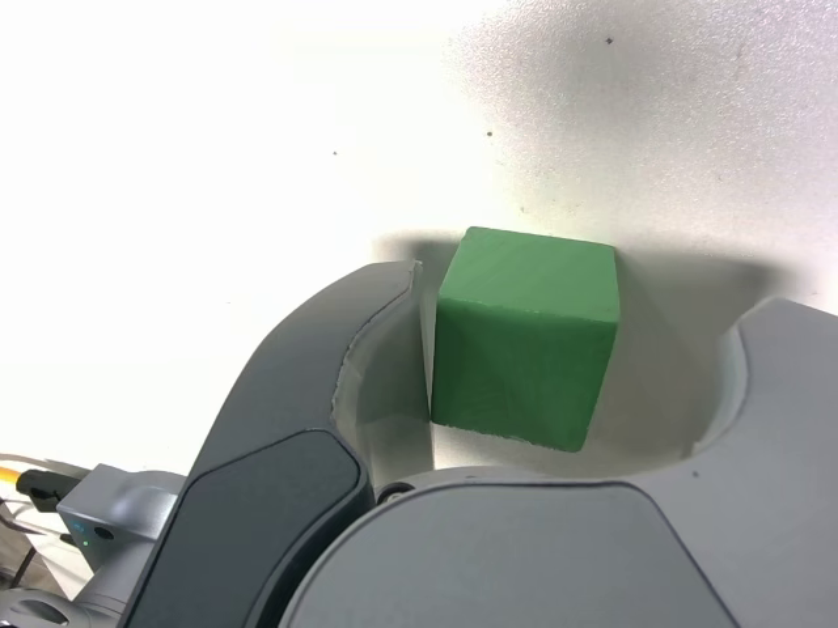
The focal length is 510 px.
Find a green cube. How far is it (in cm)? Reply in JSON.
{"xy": [528, 306], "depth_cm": 10.9}
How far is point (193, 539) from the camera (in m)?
0.062
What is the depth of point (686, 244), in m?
0.132
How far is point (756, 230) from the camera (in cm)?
12.6
